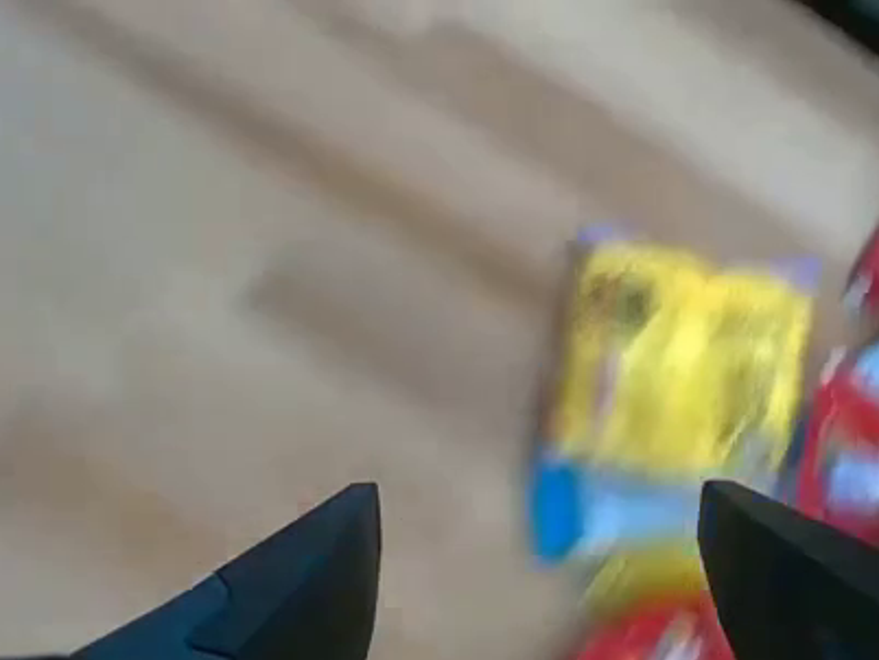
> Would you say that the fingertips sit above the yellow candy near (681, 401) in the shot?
no
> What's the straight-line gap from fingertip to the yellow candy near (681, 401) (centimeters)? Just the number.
12.7
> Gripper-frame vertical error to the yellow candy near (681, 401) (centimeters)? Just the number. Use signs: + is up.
-2.6
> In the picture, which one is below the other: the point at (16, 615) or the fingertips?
the point at (16, 615)
